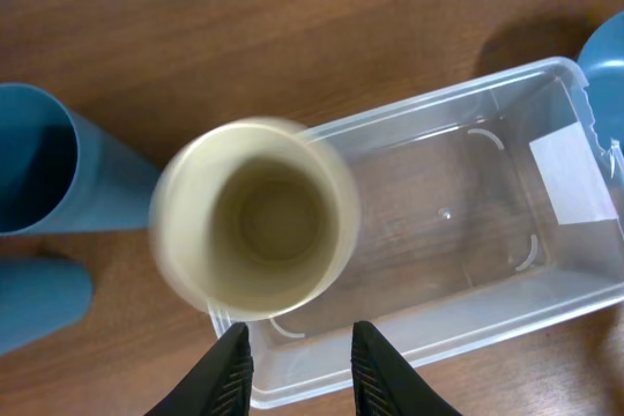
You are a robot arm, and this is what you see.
> Based on this wrist cam shot, is the container located at (x=505, y=244) left of where the TCP is now?
(a) No (b) Yes
(a)
> Would moving the gripper 30 cm in its pointing direction leave it still before the blue cup located at (x=38, y=175)?
(a) Yes (b) No
(b)
> camera to the container located at (x=505, y=244) distance pls
(a) 54.1 cm (b) 36.7 cm
(b)
> What direction, left or right, puts the gripper in line with the blue cup located at (x=38, y=175)?
(a) left (b) right
(a)
